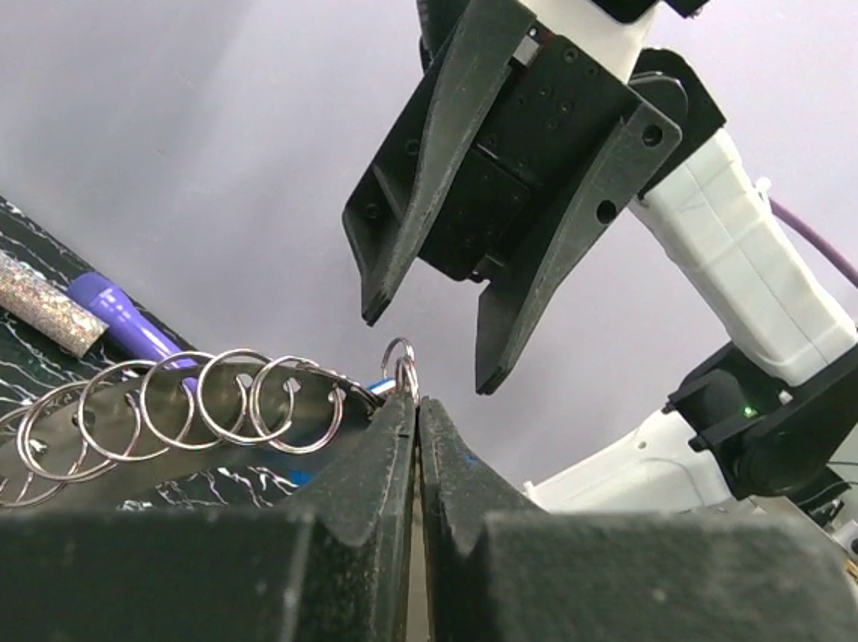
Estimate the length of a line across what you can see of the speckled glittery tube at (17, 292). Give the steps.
Actual size ≈ 4.1 cm
Edge pixels: (7, 310), (32, 271)
Size in the image = √((32 − 7)² + (310 − 271)²) = 46 px
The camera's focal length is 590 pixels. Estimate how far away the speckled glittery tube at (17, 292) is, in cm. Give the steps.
Depth = focal length × actual size / size in the image = 590 × 4.1 / 46 = 52.6 cm
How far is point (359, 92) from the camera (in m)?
0.618
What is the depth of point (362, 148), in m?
0.635
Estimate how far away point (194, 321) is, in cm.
71.0
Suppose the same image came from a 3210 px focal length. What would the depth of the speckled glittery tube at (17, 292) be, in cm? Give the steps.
Depth = focal length × actual size / size in the image = 3210 × 4.1 / 46 = 286.1 cm
